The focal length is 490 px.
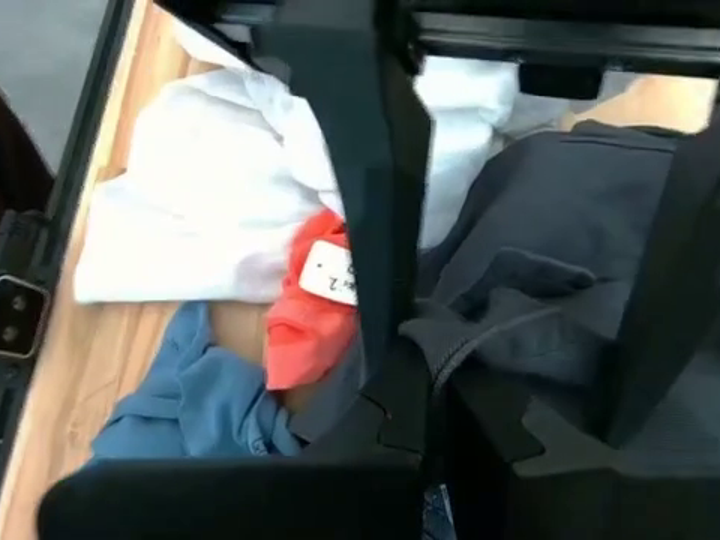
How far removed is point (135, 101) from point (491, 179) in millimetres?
270

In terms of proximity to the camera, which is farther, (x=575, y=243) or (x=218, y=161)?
(x=218, y=161)

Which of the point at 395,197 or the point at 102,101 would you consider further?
the point at 102,101

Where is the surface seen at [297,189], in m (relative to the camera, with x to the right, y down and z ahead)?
(-0.041, -0.053, 0.327)

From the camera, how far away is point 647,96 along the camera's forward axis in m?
0.38

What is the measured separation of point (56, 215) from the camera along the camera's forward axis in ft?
1.12

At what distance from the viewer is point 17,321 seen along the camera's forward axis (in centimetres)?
29.2

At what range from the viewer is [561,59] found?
10.1cm

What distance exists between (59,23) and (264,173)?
1.28 meters

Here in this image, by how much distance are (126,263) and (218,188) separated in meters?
0.08

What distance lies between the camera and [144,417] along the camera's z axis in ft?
0.90

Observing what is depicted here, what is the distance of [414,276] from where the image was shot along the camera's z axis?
11.6 cm

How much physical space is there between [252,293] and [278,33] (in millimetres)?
243

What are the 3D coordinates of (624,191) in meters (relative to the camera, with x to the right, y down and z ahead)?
(0.134, -0.040, 0.238)

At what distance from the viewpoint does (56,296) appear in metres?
0.33

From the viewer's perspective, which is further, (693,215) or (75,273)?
(75,273)

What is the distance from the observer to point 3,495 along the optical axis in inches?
11.49
